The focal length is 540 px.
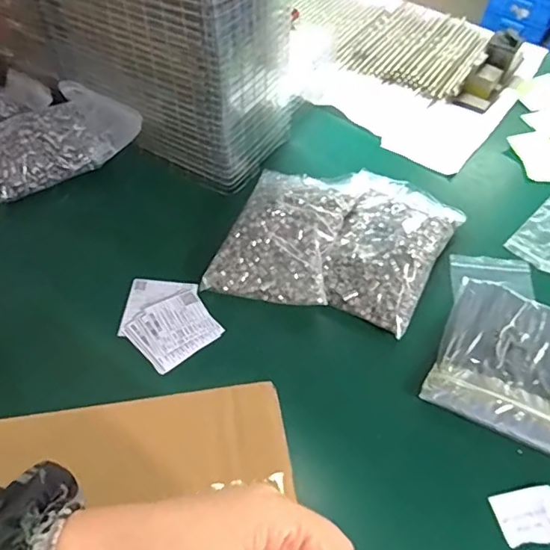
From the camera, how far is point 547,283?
2.218 feet

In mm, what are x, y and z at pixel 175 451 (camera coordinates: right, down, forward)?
(-61, 109, 330)

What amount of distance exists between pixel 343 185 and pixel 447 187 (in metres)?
0.180

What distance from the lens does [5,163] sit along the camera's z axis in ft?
2.312

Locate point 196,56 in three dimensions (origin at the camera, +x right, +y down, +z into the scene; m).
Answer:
(-0.093, -0.257, 0.630)

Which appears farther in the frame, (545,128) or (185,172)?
(545,128)

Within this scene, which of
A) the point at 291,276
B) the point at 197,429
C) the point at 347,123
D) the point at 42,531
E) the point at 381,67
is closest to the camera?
the point at 42,531

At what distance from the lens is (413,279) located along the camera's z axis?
634 millimetres

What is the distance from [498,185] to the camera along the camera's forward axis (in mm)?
801

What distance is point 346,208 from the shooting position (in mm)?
695

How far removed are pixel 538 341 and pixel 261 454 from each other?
0.406 m

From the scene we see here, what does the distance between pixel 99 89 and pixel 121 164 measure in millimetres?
109

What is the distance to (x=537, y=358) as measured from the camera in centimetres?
58.8

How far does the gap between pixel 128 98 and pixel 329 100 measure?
343 millimetres

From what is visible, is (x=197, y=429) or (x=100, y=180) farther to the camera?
(x=100, y=180)

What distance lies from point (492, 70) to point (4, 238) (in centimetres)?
82.5

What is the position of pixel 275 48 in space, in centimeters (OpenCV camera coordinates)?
(0.0, -29.8, 70.5)

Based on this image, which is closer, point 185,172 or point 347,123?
point 185,172

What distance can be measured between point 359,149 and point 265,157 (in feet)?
0.497

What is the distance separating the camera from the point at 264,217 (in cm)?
66.2

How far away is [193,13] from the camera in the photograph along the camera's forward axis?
584mm

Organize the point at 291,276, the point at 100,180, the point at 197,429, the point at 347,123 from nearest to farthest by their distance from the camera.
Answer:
the point at 197,429
the point at 291,276
the point at 100,180
the point at 347,123

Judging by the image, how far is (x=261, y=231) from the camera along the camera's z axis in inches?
25.65
